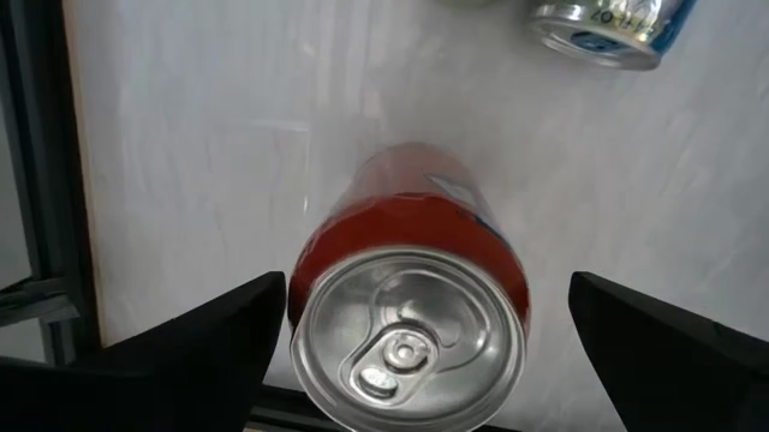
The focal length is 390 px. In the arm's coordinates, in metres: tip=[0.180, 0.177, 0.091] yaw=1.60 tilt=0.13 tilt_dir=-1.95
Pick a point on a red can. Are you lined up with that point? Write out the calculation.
Red can: at (410, 292)
Going straight down, the gripper lands at: (424, 287)
Error right in the picture ≈ -0.003 m
Error up in the picture ≈ 0.008 m
Picture right, in the arm's axes = (cos(yaw), sin(yaw)) = (cos(1.60), sin(1.60)) = (-0.029, 1.000)
Picture up, in the arm's axes = (-sin(yaw), cos(yaw)) = (-1.000, -0.029)
Move = error right × picture right + error up × picture up = -0.003 × (-0.029, 1.000) + 0.008 × (-1.000, -0.029) = (-0.008, -0.003) m
Target = tip + move = (0.180, 0.177) + (-0.008, -0.003) = (0.172, 0.174) m
Distance to move = √((-0.008)² + (-0.003)²) = 0.009 m
Lined up (within 0.02 m)? 0.009 < 0.02, so yes
